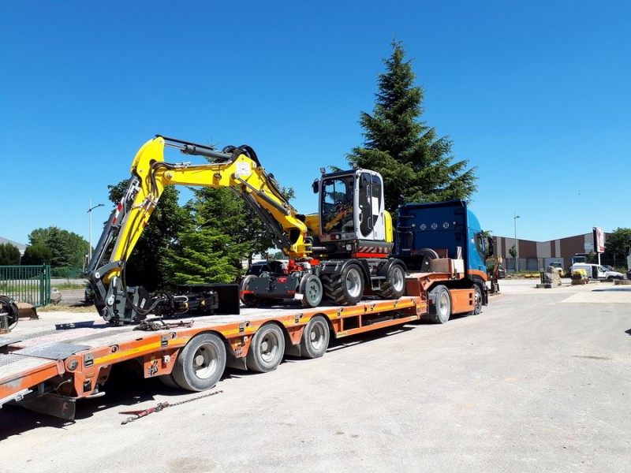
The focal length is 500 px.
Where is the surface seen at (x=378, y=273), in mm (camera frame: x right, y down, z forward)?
(1614, 932, 12625)

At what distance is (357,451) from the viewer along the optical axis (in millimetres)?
4875

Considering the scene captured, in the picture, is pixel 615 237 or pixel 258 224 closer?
pixel 258 224

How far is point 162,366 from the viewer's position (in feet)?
22.1

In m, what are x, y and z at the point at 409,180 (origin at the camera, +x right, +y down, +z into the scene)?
(4.67, -2.76, 24.61)

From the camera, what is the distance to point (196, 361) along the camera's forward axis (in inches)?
289

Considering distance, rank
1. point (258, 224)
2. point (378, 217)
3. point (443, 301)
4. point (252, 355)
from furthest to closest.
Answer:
1. point (258, 224)
2. point (443, 301)
3. point (378, 217)
4. point (252, 355)

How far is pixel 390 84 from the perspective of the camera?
89.6 feet

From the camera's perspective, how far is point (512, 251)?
79.4 meters

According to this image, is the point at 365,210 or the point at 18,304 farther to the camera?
the point at 18,304

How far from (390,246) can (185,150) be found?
21.4 feet

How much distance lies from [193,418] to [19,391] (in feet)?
6.24

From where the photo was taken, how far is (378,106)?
2709 cm

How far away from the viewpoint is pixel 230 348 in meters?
7.75

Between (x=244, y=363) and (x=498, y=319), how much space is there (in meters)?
10.8

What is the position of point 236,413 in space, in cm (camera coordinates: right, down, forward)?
(-99, 220, 617)

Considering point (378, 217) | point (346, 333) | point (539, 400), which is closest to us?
point (539, 400)

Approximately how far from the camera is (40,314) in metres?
19.9

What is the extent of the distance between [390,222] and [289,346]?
5599 mm

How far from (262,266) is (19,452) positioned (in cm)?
727

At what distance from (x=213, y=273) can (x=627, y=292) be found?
79.0 ft

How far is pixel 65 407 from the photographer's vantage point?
5.69m

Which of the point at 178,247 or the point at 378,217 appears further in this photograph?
the point at 178,247
